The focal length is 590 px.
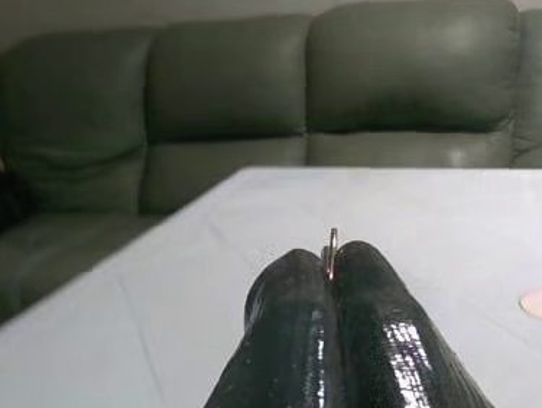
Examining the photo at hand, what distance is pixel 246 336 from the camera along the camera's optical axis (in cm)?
7.2

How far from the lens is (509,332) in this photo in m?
0.379

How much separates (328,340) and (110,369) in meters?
0.332

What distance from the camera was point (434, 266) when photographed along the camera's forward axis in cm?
48.5

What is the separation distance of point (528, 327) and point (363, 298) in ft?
1.157

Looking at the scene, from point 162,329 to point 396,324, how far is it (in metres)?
0.365

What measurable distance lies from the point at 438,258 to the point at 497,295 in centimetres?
8.2

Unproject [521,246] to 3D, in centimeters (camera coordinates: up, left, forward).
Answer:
(-3.8, -22.0, 51.6)

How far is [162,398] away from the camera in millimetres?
333

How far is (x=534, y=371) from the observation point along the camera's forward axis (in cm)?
33.7

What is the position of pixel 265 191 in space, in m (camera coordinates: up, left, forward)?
(0.016, 0.008, 0.790)

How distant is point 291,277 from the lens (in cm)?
8.2

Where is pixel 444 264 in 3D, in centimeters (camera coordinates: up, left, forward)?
(-5.0, -14.5, 49.1)

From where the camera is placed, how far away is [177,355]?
0.380 metres

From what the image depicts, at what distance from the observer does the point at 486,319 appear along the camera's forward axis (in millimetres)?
398

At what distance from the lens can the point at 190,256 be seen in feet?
1.792
